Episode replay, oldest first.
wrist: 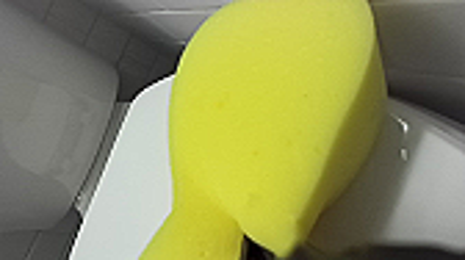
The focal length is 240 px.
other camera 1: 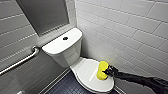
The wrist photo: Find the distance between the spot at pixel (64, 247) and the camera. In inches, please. The spot at pixel (64, 247) sits about 24.5 inches away.
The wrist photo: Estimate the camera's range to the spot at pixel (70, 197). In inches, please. Close to 16.6 inches.
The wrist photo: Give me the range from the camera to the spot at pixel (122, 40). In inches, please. Its depth is about 19.7 inches.
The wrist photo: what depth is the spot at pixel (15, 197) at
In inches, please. The depth is 14.8 inches.
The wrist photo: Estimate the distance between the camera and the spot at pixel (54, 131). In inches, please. Maybe 14.8 inches.
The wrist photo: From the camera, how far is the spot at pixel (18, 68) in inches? About 13.1 inches from the camera.
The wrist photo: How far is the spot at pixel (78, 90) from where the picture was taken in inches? Maybe 15.3 inches.
